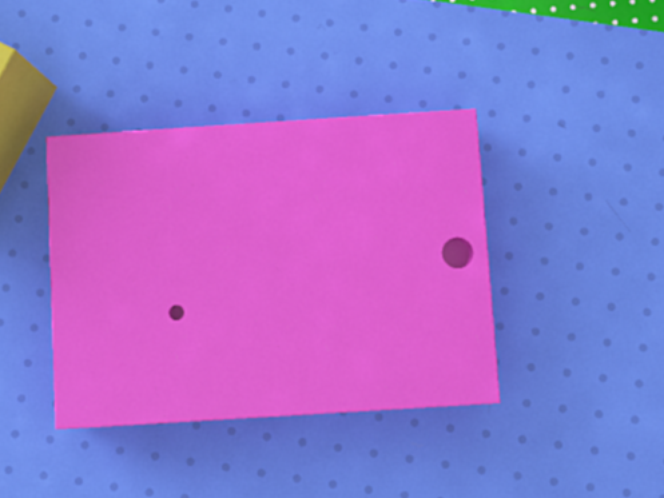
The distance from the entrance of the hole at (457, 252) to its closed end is 0.9 centimeters.
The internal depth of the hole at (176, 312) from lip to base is 0.7 centimeters.
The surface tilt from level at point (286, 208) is 0 deg.
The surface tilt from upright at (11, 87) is 0 deg.
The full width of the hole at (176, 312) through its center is 0.6 centimeters.
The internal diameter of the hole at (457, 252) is 1.2 centimeters.
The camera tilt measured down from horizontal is 85 deg.
